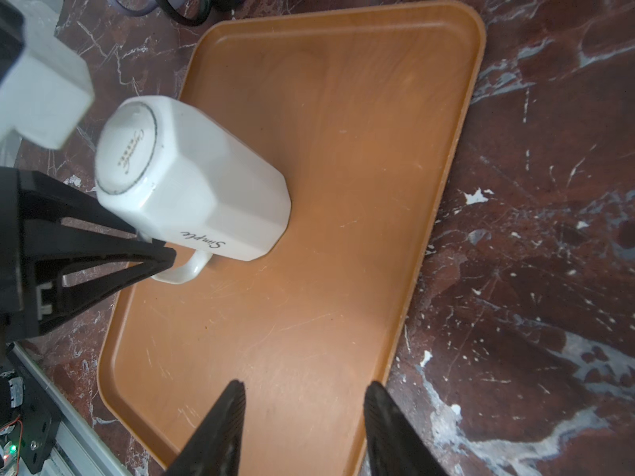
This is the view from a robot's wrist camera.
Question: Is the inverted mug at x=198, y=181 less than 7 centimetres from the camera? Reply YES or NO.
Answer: NO

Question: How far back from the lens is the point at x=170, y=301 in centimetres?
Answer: 25.4 centimetres

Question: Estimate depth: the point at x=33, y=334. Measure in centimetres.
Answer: 13.1 centimetres

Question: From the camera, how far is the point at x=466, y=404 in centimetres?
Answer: 16.2 centimetres

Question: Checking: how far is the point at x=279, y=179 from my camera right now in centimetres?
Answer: 21.0 centimetres

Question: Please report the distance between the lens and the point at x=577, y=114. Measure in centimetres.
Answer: 16.4 centimetres

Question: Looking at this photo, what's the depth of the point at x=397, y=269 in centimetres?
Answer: 18.3 centimetres

